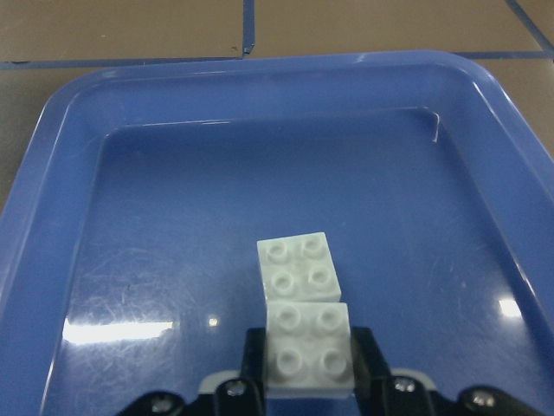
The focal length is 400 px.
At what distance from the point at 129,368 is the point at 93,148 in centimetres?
13.9

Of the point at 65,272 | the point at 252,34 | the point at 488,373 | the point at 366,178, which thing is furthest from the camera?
the point at 252,34

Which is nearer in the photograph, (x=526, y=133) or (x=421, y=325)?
(x=421, y=325)

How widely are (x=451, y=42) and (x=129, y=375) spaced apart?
0.329m

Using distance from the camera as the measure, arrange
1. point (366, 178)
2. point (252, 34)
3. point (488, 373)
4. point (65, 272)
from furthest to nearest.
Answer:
point (252, 34) > point (366, 178) > point (65, 272) > point (488, 373)

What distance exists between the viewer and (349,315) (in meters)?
0.184

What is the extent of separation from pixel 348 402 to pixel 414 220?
10.0cm

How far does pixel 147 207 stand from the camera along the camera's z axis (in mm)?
222

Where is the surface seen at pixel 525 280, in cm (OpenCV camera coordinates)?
(11.8, 3.5, 19.3)

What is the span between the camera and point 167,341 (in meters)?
0.177

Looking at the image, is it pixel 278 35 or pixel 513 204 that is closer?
pixel 513 204

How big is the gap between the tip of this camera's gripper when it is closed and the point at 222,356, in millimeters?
39

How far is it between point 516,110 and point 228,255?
17.6 centimetres

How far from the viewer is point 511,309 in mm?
185

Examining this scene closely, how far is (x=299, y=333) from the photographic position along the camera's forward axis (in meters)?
0.153

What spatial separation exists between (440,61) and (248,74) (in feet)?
0.398

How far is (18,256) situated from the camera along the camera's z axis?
17.4cm

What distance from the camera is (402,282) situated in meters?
0.194

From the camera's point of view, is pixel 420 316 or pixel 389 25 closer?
pixel 420 316

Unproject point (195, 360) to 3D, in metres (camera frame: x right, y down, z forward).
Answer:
(-0.036, 0.065, 0.172)

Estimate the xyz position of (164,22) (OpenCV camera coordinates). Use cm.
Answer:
(-9.8, -15.9, 34.6)

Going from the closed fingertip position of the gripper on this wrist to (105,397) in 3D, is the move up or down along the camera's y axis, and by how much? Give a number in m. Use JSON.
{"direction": "down", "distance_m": 0.019}

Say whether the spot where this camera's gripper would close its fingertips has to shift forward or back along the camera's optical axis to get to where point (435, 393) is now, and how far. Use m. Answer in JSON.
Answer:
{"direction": "back", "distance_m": 0.049}

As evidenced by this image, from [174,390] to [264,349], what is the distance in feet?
0.170

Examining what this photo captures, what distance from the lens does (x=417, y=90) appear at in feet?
0.871

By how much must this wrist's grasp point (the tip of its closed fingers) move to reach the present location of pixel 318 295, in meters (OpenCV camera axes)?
(0.005, -0.022, 0.006)

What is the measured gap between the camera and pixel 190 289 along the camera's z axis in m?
0.192
